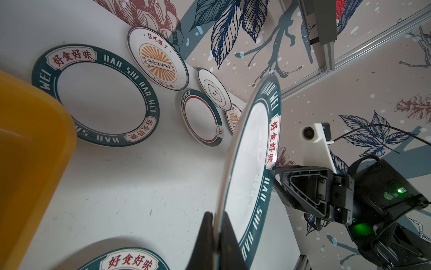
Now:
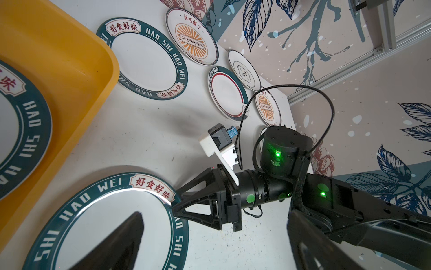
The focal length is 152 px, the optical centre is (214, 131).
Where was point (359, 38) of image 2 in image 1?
[309, 60]
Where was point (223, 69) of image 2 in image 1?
[194, 91]
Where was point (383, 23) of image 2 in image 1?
[326, 51]
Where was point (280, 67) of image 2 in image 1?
[246, 83]
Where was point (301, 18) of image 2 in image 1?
[263, 42]
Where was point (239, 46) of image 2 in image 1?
[207, 64]
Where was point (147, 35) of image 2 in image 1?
[105, 63]
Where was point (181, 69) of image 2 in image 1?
[150, 100]
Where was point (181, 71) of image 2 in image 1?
[151, 102]
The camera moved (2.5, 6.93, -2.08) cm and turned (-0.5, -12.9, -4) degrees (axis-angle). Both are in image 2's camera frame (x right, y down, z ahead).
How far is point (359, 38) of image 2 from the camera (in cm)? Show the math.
Same point in image 1: (309, 60)
Lens distortion: small, but non-square pixels can throw off triangulation
Depth: about 59.3 cm
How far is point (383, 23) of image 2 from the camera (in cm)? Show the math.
Same point in image 1: (326, 51)
Lens distortion: small, but non-square pixels can throw off triangulation
Depth: about 49.9 cm
